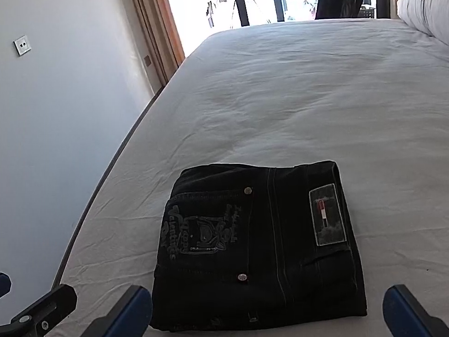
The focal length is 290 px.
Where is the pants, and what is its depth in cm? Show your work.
Location: (261, 248)
Opposite edges: (157, 248), (356, 243)
Size in pixels = √((356 − 157)² + (248 − 243)²) = 199 px
Real size ≈ 24.4 cm
Distance from the camera = focal length × real size ÷ size in pixels = 290 × 24.4 ÷ 199 = 35.6 cm
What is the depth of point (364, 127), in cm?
55.1
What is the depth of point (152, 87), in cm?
225.6
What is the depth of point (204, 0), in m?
2.441
